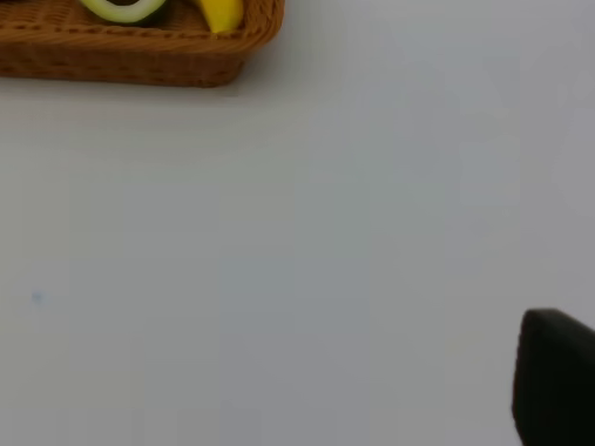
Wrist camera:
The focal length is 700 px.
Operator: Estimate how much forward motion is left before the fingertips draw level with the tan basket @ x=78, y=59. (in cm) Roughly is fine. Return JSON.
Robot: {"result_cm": 41}
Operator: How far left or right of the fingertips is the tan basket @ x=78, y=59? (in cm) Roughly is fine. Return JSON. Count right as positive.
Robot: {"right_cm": -11}
